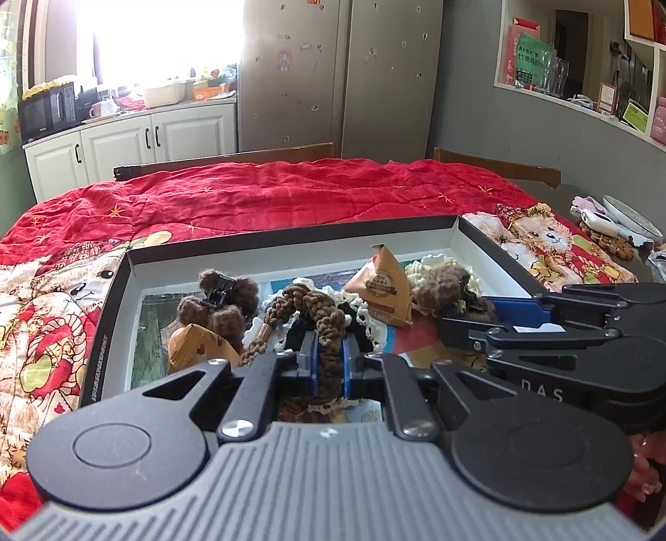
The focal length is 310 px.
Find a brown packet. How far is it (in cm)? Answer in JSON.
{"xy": [382, 284], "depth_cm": 20.4}
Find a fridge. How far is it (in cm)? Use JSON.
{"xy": [343, 72], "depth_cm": 112.8}
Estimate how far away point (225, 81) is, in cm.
142.0
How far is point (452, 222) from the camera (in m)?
0.302
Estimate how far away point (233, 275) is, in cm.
24.3
